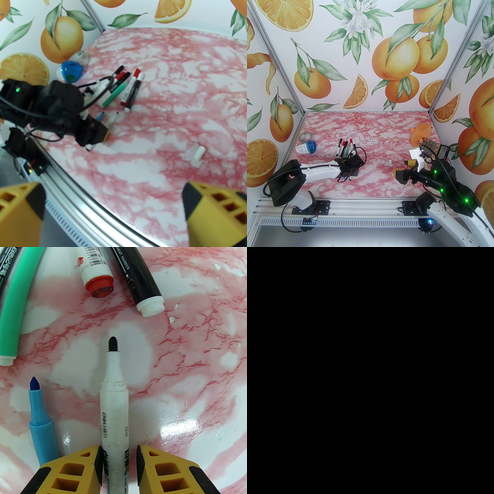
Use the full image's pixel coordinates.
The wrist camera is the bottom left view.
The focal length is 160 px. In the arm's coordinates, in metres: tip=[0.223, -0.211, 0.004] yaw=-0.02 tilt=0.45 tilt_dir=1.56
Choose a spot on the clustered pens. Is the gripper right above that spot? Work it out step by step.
Clustered pens: at (14, 307)
Spot straight below the gripper: (110, 446)
Error right in the image ≈ -0.058 m
Error up in the image ≈ 0.083 m
Image right, in the arm's axes = (cos(yaw), sin(yaw)) = (cos(-0.02), sin(-0.02)) = (1.000, -0.020)
Image up, in the arm's axes = (-sin(yaw), cos(yaw)) = (0.020, 1.000)
Move = error right × image right + error up × image up = -0.058 × (1.000, -0.020) + 0.083 × (0.020, 1.000) = (-0.056, 0.084) m
Target = tip + move = (0.223, -0.211) + (-0.056, 0.084) = (0.167, -0.127) m
Length of the move = √((-0.056)² + 0.084²) = 0.101 m
Lined up (within 0.02 m)? 0.101 ≥ 0.02, so no
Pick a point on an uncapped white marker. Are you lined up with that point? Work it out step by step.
Uncapped white marker: at (114, 401)
Spot straight below the gripper: (110, 446)
Error right in the image ≈ 0.002 m
Error up in the image ≈ 0.032 m
Image right, in the arm's axes = (cos(yaw), sin(yaw)) = (cos(-0.02), sin(-0.02)) = (1.000, -0.020)
Image up, in the arm's axes = (-sin(yaw), cos(yaw)) = (0.020, 1.000)
Move = error right × image right + error up × image up = 0.002 × (1.000, -0.020) + 0.032 × (0.020, 1.000) = (0.003, 0.032) m
Target = tip + move = (0.223, -0.211) + (0.003, 0.032) = (0.226, -0.179) m
Length of the move = √(0.003² + 0.032²) = 0.032 m
Lined up (within 0.02 m)? 0.032 ≥ 0.02, so no
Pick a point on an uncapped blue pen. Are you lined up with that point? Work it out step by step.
Uncapped blue pen: at (40, 420)
Spot straight below the gripper: (110, 446)
Error right in the image ≈ -0.039 m
Error up in the image ≈ 0.018 m
Image right, in the arm's axes = (cos(yaw), sin(yaw)) = (cos(-0.02), sin(-0.02)) = (1.000, -0.020)
Image up, in the arm's axes = (-sin(yaw), cos(yaw)) = (0.020, 1.000)
Move = error right × image right + error up × image up = -0.039 × (1.000, -0.020) + 0.018 × (0.020, 1.000) = (-0.039, 0.019) m
Target = tip + move = (0.223, -0.211) + (-0.039, 0.019) = (0.184, -0.192) m
Length of the move = √((-0.039)² + 0.019²) = 0.043 m
Lined up (within 0.02 m)? 0.043 ≥ 0.02, so no
